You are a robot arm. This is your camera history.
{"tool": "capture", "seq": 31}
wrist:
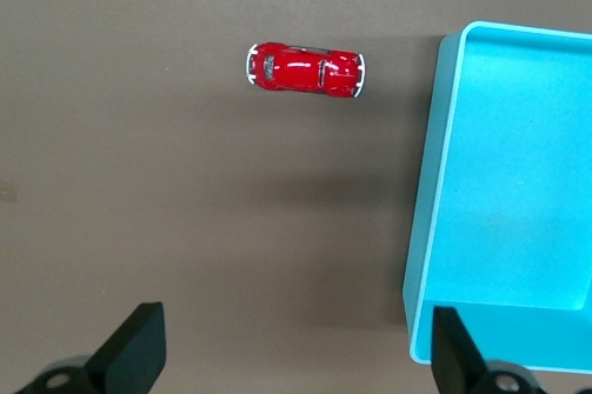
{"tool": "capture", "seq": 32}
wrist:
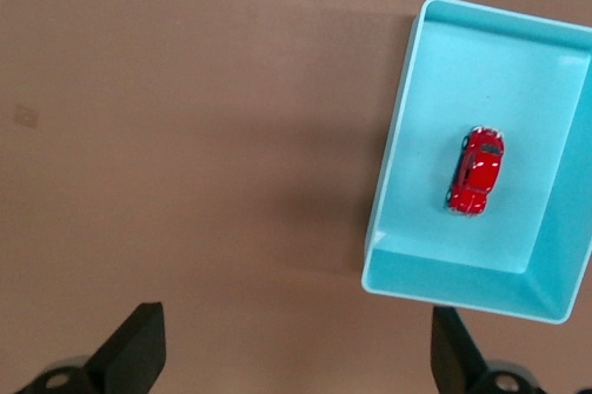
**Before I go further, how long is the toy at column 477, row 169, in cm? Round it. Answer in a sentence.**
The actual length of the toy at column 477, row 169 is close to 11 centimeters.

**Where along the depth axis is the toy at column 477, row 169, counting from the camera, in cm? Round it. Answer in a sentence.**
From the viewpoint of this photo, the toy at column 477, row 169 is 53 centimeters away.

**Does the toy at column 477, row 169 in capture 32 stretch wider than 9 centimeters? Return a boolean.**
False

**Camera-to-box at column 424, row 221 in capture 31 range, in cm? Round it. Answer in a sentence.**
The z-distance from the camera to the box at column 424, row 221 in capture 31 is 43 centimeters.

